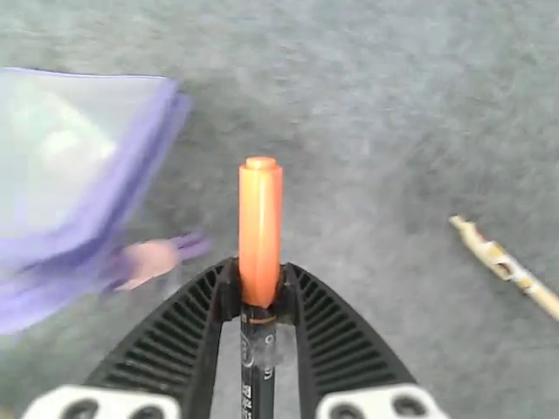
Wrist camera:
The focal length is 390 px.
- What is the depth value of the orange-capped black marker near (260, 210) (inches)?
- 4.3in
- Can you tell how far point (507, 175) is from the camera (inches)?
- 11.8in
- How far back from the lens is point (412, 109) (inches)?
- 11.8in
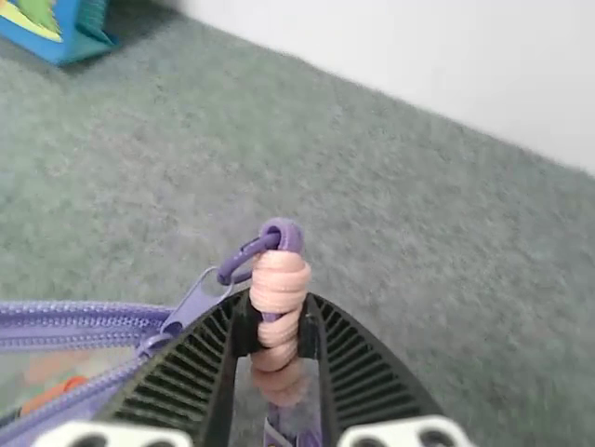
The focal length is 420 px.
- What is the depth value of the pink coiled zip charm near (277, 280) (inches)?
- 4.3in
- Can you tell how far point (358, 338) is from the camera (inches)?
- 4.1in
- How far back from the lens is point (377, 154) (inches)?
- 16.0in
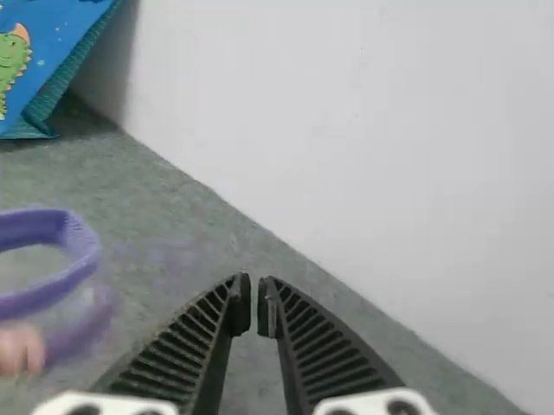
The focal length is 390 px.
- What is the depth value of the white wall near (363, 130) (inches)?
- 16.3in
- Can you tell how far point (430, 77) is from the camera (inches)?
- 14.3in
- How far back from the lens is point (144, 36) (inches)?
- 19.9in
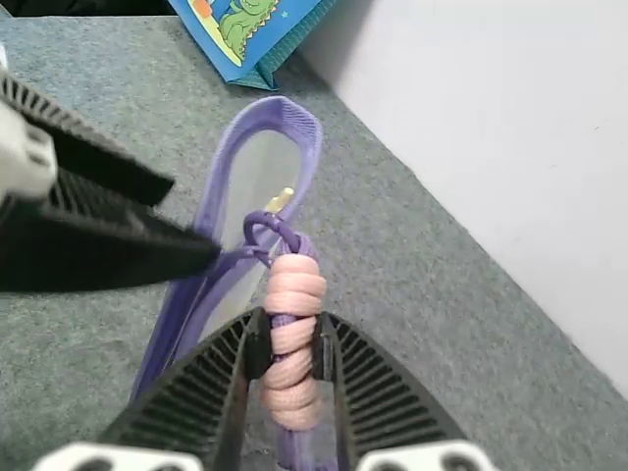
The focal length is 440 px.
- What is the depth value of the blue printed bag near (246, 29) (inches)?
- 21.7in
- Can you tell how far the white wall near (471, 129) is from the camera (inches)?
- 20.0in
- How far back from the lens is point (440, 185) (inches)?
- 22.0in
